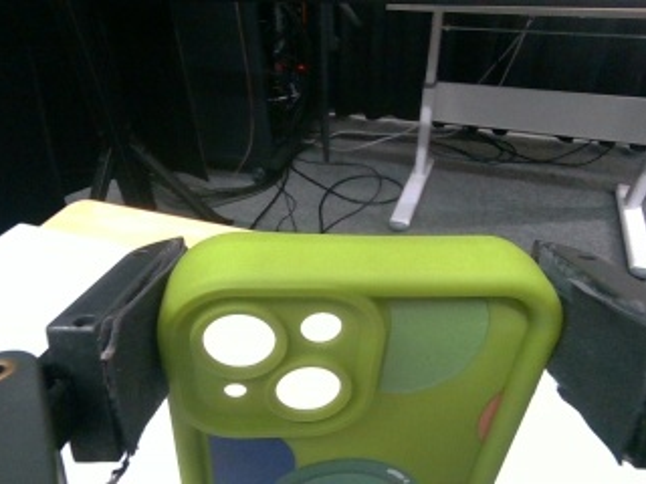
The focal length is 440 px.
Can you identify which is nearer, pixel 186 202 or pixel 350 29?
pixel 186 202

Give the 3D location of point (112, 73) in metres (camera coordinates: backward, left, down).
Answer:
(-1.371, 0.673, -0.538)

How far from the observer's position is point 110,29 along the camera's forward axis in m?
1.291

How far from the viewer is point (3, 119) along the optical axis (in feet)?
3.856

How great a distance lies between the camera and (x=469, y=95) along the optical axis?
157.3 cm

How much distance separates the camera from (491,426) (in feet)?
0.295

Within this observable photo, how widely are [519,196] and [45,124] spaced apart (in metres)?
1.665

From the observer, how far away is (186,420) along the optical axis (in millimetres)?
82

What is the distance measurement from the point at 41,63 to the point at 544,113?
1.615 m

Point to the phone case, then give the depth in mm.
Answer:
[356, 372], 80 mm

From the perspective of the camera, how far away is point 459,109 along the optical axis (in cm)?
162.7

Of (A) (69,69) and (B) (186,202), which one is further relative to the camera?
(B) (186,202)

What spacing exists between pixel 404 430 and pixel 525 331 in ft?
0.102

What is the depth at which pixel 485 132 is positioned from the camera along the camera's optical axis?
6.887 feet

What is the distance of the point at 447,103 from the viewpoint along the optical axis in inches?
64.05

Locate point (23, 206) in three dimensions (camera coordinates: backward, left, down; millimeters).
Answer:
(-1273, 894, -105)

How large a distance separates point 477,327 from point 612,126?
1.731 metres

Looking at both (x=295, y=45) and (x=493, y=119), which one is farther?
(x=295, y=45)
